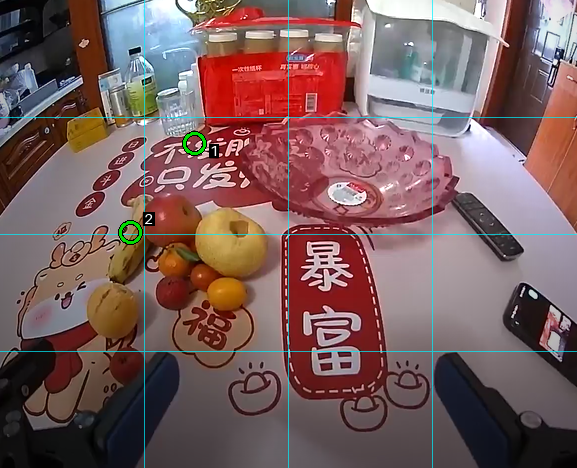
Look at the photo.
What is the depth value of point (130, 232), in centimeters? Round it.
33 centimetres
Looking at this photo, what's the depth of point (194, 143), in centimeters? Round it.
56 centimetres
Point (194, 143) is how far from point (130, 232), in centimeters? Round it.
29 centimetres
